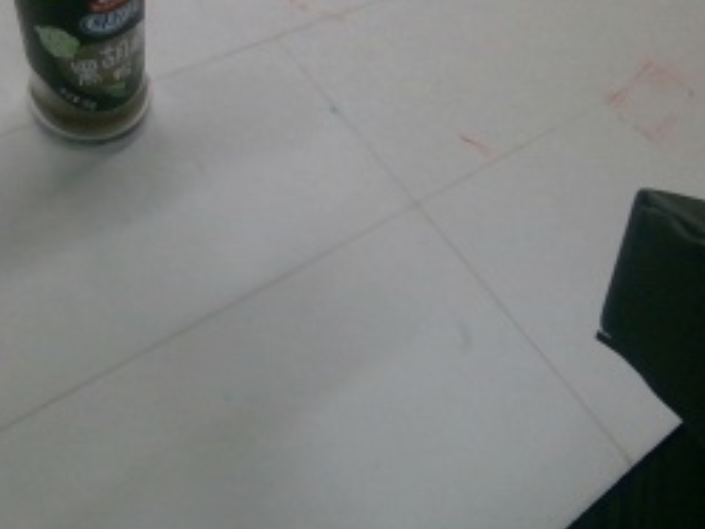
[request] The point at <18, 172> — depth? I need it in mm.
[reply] 190mm
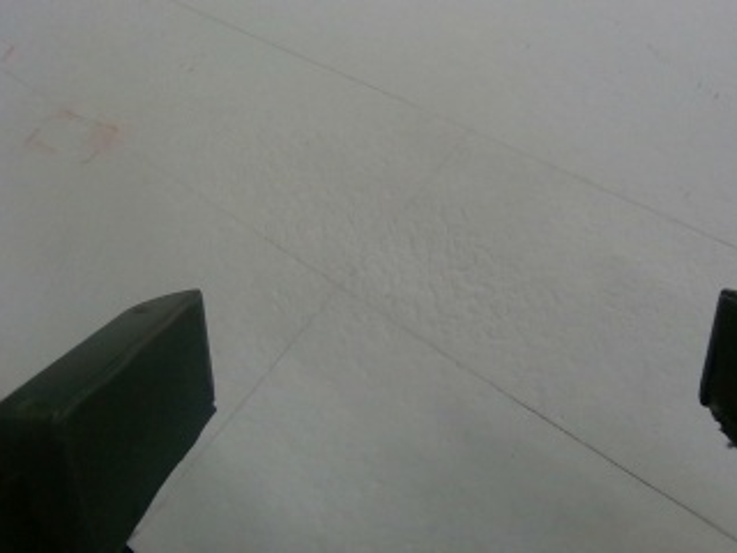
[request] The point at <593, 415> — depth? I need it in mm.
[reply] 157mm
